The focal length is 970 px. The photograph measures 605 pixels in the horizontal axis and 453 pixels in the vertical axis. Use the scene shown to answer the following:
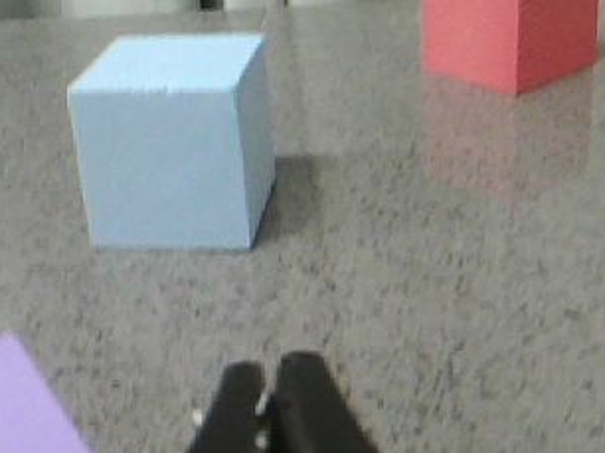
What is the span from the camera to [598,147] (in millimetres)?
404

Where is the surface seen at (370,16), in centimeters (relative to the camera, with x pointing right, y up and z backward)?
(4.2, 12.8, -58.8)

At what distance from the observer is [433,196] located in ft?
1.23

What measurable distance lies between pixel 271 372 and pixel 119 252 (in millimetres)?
97

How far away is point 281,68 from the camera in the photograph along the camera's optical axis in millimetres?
516

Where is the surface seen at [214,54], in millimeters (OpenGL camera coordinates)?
(-32, 63, -354)

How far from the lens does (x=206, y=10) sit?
2.175 ft

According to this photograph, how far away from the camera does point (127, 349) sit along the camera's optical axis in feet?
0.99

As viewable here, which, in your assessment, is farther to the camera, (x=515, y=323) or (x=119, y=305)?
(x=119, y=305)

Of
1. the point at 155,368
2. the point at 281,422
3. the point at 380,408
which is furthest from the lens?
the point at 155,368

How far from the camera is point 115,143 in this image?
33.6 centimetres

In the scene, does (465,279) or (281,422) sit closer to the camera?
(281,422)

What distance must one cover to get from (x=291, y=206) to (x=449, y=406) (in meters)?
0.13

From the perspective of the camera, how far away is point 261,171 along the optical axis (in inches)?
14.61

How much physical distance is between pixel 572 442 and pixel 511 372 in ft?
0.10

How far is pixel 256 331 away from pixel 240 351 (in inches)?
0.44

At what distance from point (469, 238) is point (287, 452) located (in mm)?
261

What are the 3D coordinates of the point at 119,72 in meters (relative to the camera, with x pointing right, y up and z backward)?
(-0.065, 0.055, -0.343)

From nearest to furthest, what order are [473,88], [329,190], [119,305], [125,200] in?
[119,305]
[125,200]
[329,190]
[473,88]

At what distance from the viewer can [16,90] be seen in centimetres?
51.5

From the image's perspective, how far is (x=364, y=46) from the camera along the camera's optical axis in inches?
21.24

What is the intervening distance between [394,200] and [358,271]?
0.05m

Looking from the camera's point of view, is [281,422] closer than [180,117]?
Yes
